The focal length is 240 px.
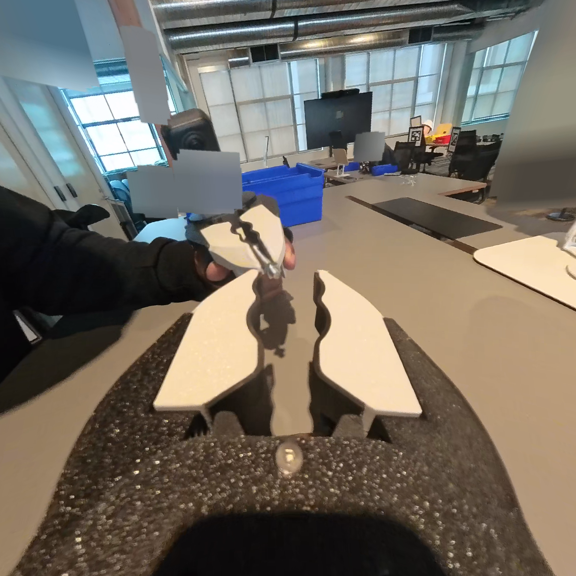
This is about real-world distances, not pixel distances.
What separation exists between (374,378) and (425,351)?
176 mm

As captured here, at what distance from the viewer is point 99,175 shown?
11.311 feet

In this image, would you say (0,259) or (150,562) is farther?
(0,259)

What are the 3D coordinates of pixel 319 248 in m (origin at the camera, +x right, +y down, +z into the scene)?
(0.055, -0.069, 0.422)

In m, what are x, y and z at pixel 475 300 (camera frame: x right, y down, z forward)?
(0.201, 0.014, 0.258)

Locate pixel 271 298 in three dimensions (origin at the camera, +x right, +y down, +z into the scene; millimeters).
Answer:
(-21, 14, 313)

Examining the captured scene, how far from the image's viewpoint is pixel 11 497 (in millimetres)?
160

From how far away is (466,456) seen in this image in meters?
0.052

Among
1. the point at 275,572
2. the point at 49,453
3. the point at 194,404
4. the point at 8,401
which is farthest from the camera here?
the point at 8,401

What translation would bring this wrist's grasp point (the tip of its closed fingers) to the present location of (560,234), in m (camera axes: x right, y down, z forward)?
(0.389, -0.066, 0.201)

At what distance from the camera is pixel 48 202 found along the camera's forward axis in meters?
2.419

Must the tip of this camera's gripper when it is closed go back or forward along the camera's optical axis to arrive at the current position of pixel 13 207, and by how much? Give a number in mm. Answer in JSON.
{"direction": "forward", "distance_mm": 139}

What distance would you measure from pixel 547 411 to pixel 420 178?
3.214 m

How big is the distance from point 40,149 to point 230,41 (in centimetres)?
349.3

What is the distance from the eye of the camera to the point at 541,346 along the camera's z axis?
0.201m

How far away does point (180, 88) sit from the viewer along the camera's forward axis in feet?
14.509

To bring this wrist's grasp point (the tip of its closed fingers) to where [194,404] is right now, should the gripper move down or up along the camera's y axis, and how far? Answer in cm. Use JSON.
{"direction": "down", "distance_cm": 4.0}

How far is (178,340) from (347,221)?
1.616 feet

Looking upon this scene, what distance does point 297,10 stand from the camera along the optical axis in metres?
3.570

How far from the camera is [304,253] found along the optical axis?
41.3cm

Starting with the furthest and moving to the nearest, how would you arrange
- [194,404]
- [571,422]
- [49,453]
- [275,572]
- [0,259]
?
1. [0,259]
2. [49,453]
3. [571,422]
4. [194,404]
5. [275,572]

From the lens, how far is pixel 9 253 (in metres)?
0.275

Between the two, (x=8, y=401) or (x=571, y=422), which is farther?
(x=8, y=401)

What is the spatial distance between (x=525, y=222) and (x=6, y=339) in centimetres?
73.2

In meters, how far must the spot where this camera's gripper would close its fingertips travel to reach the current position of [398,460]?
0.108

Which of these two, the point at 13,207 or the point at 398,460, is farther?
the point at 13,207

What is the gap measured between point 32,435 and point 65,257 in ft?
0.671
